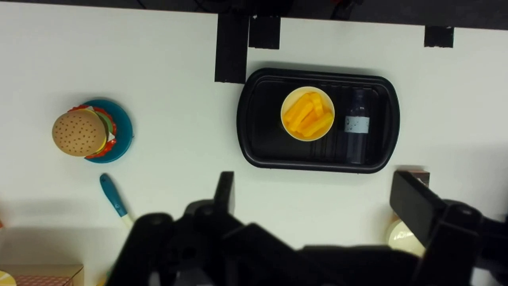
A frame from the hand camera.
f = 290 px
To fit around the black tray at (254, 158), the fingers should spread 15cm.
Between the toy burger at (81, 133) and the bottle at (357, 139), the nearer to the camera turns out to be the toy burger.
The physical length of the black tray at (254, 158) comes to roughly 26cm.
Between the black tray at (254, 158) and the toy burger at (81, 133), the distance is 25cm.
